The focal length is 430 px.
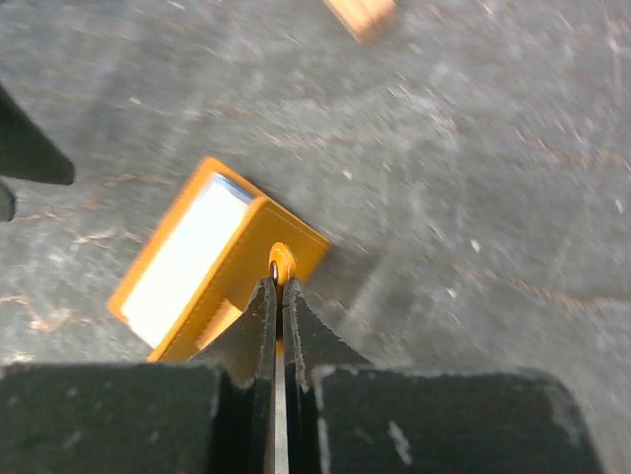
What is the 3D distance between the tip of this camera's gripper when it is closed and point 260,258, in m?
0.028

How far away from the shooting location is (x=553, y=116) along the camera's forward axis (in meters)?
0.199

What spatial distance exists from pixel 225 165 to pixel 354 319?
117 millimetres

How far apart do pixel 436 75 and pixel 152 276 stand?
0.180 m

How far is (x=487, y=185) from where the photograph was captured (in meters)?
0.201

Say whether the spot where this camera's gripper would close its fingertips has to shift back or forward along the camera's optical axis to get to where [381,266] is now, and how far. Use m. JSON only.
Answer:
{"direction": "forward", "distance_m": 0.060}

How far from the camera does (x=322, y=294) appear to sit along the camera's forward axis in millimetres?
215

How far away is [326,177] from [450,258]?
75 millimetres

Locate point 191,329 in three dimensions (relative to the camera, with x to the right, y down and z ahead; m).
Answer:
(-0.049, 0.037, 0.166)

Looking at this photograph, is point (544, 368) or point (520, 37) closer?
point (544, 368)

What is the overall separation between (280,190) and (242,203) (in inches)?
1.36

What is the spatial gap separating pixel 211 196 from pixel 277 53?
10.5cm

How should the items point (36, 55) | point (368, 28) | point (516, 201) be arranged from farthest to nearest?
point (36, 55) → point (368, 28) → point (516, 201)

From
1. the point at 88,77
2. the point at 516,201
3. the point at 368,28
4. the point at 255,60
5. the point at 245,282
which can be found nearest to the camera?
the point at 245,282

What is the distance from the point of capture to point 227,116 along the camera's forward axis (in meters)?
0.260

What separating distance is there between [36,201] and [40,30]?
6.33 inches

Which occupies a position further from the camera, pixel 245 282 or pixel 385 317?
pixel 385 317

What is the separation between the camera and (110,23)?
318mm

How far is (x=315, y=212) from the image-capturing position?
226 millimetres

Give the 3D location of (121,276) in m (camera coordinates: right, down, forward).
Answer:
(-0.123, 0.025, 0.261)

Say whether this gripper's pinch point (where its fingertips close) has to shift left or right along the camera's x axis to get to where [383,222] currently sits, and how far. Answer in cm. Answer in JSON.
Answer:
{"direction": "right", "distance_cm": 4.5}

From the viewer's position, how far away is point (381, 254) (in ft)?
0.690

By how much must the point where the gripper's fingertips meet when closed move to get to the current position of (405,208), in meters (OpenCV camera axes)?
(0.056, -0.031, 0.062)

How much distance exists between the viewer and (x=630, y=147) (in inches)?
7.33

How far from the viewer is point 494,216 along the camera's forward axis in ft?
0.648

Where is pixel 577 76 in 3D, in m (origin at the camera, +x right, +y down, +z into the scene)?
(0.117, -0.072, 0.199)

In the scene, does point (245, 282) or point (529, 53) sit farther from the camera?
point (529, 53)
